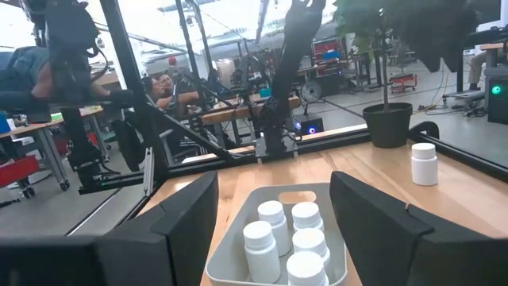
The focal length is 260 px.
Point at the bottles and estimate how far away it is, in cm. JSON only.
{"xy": [283, 237], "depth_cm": 36.5}
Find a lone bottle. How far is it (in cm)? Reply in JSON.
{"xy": [424, 162], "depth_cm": 45.6}
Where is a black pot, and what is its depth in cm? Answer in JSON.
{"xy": [388, 124], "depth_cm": 64.8}
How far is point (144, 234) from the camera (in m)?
0.058
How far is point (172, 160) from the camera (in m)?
0.865
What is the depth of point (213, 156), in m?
0.829
